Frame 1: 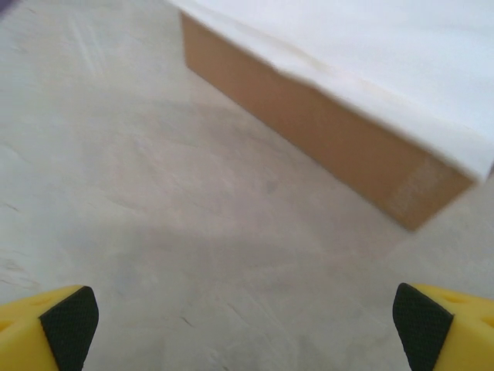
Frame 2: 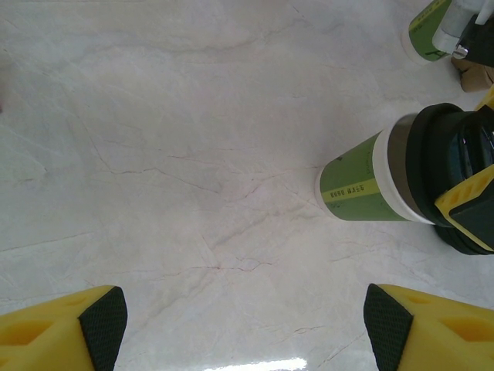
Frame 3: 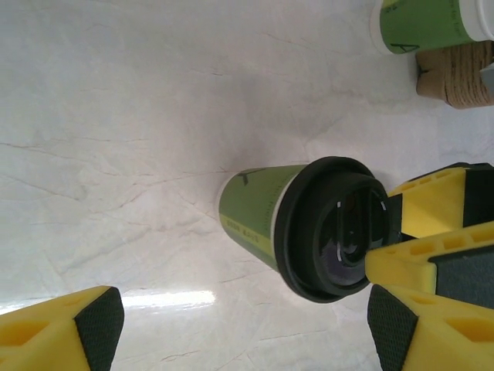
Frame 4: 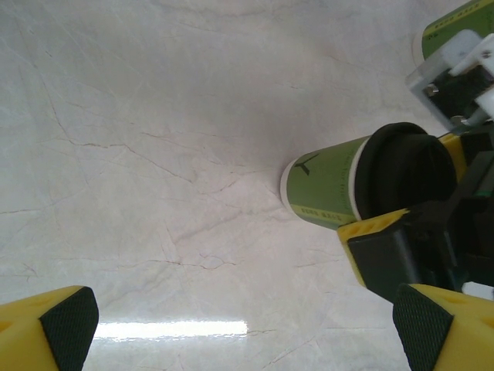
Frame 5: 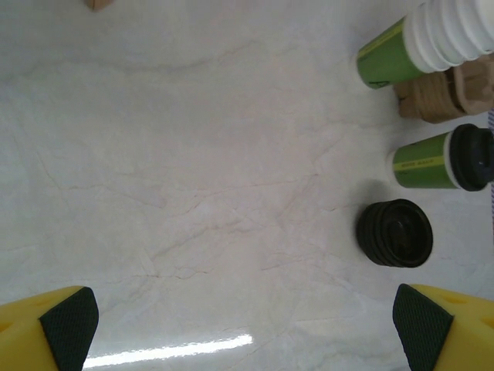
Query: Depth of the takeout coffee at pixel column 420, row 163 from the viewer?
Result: 417 millimetres
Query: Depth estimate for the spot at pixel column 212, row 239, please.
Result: 329 millimetres
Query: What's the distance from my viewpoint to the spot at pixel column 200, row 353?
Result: 311 millimetres
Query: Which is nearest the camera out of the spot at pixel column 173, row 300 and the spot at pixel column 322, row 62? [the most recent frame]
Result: the spot at pixel column 173, row 300
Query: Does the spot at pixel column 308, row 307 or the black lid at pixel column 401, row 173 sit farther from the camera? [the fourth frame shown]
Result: the spot at pixel column 308, row 307
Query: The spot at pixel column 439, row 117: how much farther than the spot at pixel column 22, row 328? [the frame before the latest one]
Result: 82 millimetres
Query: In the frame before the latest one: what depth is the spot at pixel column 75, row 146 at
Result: 212 millimetres
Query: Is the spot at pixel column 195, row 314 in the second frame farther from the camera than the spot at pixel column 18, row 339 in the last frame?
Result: yes
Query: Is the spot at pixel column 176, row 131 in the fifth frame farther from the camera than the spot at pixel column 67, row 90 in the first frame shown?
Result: yes
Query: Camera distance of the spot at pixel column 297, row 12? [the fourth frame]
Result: 305 millimetres
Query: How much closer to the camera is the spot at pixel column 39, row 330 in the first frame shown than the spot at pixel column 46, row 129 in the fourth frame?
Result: 135 millimetres
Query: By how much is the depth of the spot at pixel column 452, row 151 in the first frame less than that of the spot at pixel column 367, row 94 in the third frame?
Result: 229 millimetres
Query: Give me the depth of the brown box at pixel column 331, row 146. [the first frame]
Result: 172 millimetres
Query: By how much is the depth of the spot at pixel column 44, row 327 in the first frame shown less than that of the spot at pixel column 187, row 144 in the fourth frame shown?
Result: 181 millimetres
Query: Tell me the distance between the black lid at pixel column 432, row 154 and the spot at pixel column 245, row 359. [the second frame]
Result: 218 millimetres
